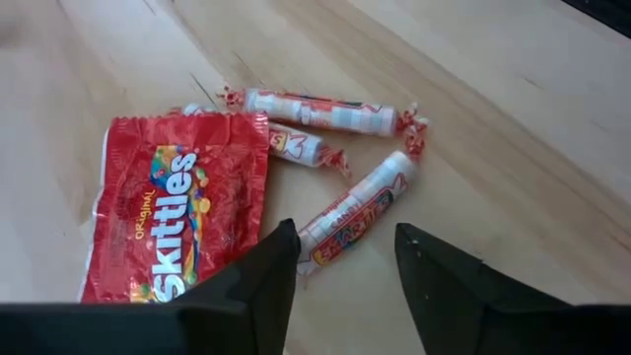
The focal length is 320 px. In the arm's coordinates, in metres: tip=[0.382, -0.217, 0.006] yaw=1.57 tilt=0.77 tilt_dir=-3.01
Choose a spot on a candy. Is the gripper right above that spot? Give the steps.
Candy: pixel (299, 108)
Spot straight below the gripper: (347, 236)
Error right in the image ~ -0.017 m
Error up in the image ~ 0.050 m
Image right, in the arm's axes = (cos(yaw), sin(yaw)) = (cos(1.57), sin(1.57)) = (0.001, 1.000)
Image up, in the arm's axes = (-sin(yaw), cos(yaw)) = (-1.000, 0.001)
Move = error right * image right + error up * image up = -0.017 * (0.001, 1.000) + 0.050 * (-1.000, 0.001) = (-0.050, -0.017) m
Target = tip + move = (0.382, -0.217) + (-0.050, -0.017) = (0.332, -0.234) m
Length of the move = sqrt((-0.050)**2 + (-0.017)**2) = 0.053 m
Lined up (within 0.02 m)? 0.053 >= 0.02, so no
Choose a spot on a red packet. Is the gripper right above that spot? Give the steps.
Red packet: pixel (178, 205)
Spot straight below the gripper: (347, 236)
Error right in the image ~ -0.063 m
Error up in the image ~ 0.013 m
Image right, in the arm's axes = (cos(yaw), sin(yaw)) = (cos(1.57), sin(1.57)) = (0.001, 1.000)
Image up, in the arm's axes = (-sin(yaw), cos(yaw)) = (-1.000, 0.001)
Move = error right * image right + error up * image up = -0.063 * (0.001, 1.000) + 0.013 * (-1.000, 0.001) = (-0.013, -0.063) m
Target = tip + move = (0.382, -0.217) + (-0.013, -0.063) = (0.369, -0.280) m
Length of the move = sqrt((-0.013)**2 + (-0.063)**2) = 0.064 m
Lined up (within 0.02 m)? 0.064 >= 0.02, so no
